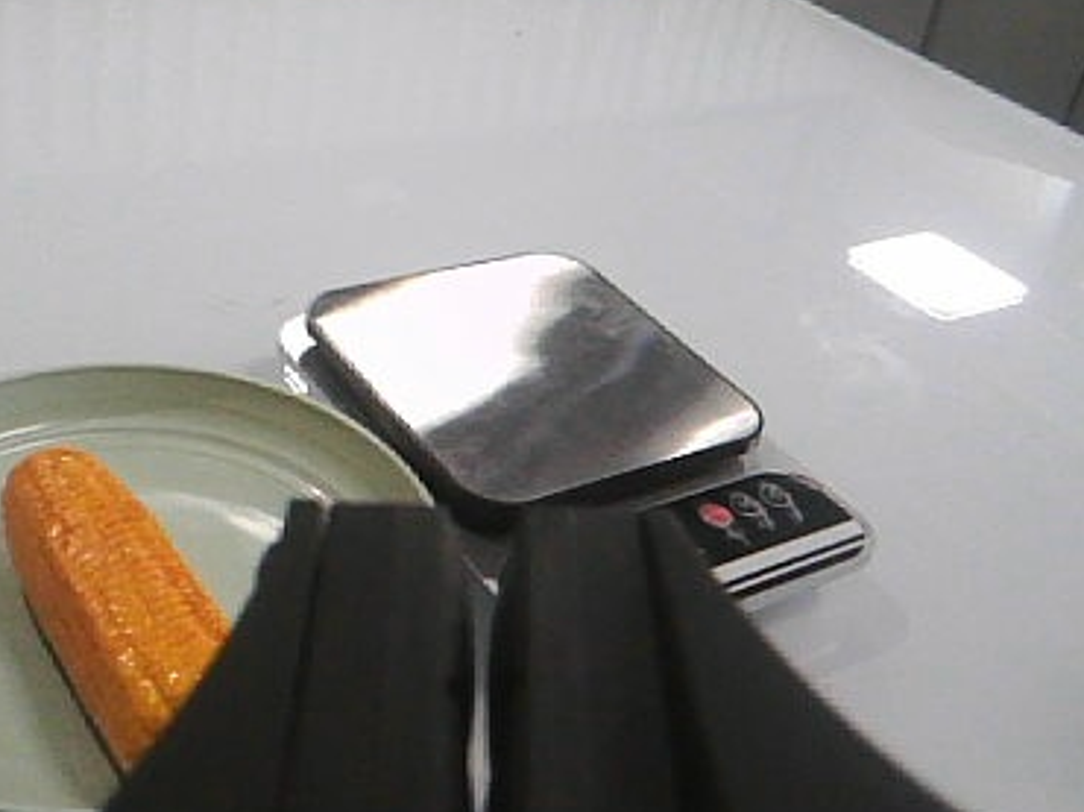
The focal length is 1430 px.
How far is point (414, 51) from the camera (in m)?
0.910
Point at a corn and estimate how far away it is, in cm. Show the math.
Pixel: (121, 608)
Edges: (44, 632), (179, 555)
Apparent span = sqrt((179 - 44)**2 + (632 - 555)**2) = 155 px
Physical span ~ 4.1 cm
Distance = focal length * physical span / apparent span = 1430 * 4.1 / 155 = 37.8 cm
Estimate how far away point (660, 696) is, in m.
0.090
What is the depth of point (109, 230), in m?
0.654
